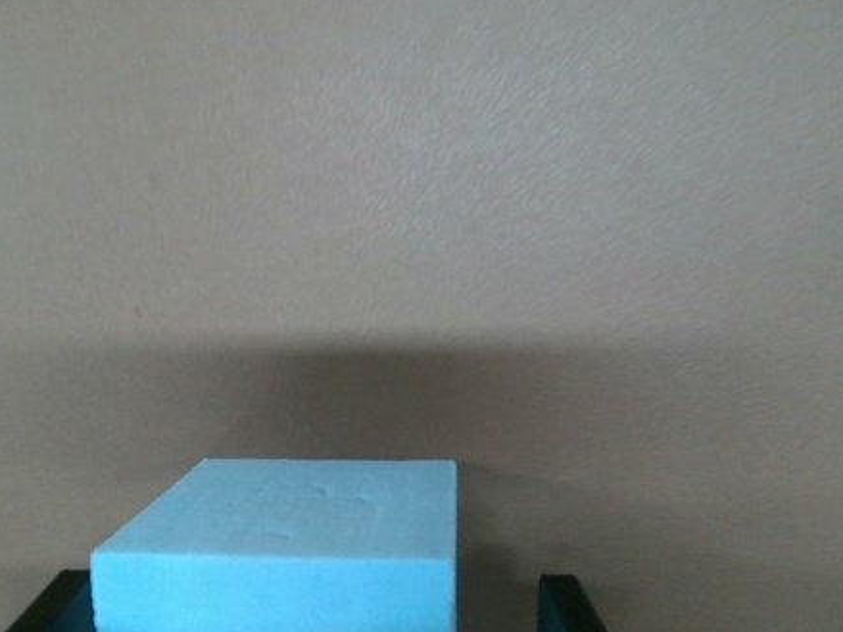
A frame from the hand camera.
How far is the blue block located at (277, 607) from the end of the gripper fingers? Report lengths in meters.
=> About 0.051 meters.
